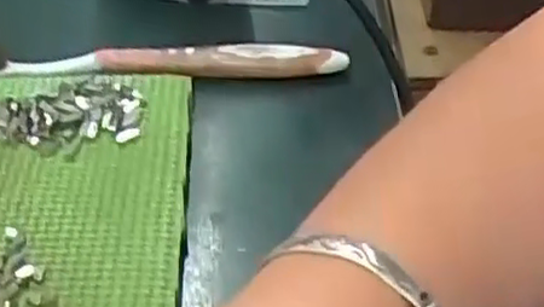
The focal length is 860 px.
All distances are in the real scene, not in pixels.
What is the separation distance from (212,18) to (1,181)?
165mm

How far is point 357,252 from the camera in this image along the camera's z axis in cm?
20.9

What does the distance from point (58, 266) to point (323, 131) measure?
135mm

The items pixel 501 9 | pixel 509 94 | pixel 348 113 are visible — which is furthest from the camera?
pixel 501 9

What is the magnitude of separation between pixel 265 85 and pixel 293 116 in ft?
0.079

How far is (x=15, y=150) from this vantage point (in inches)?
13.67

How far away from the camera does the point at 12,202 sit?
0.325m

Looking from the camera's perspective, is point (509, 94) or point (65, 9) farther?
point (65, 9)

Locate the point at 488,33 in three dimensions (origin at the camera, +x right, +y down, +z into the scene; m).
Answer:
(0.111, -0.062, 0.442)

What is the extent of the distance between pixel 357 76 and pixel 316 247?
0.201m

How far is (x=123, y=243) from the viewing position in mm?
309

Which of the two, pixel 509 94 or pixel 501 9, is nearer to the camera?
pixel 509 94

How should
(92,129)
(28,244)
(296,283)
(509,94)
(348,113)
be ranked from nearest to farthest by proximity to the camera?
1. (296,283)
2. (509,94)
3. (28,244)
4. (92,129)
5. (348,113)

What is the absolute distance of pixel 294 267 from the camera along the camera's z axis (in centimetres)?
21.1

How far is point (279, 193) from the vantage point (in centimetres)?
34.7

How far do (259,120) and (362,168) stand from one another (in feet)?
0.452

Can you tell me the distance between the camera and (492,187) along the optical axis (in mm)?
233

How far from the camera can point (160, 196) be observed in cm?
32.7

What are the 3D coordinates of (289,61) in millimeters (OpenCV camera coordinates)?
(8, -43, 397)

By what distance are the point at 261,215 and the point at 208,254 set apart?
1.20 inches

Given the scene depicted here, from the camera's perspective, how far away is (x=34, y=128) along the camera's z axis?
35.2 centimetres

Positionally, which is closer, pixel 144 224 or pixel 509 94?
pixel 509 94

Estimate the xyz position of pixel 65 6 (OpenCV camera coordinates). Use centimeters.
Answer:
(-11.4, -8.1, 48.1)
